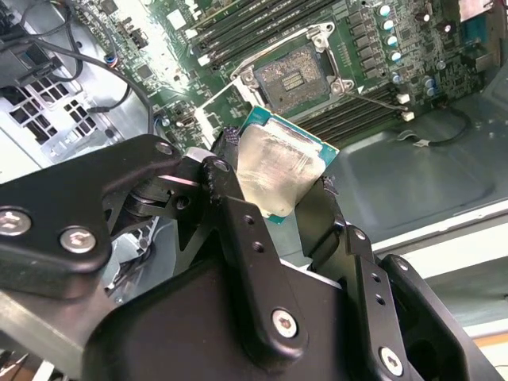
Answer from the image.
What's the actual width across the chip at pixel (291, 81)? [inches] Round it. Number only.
2

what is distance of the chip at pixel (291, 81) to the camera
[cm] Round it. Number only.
30

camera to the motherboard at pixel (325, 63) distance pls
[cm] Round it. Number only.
29

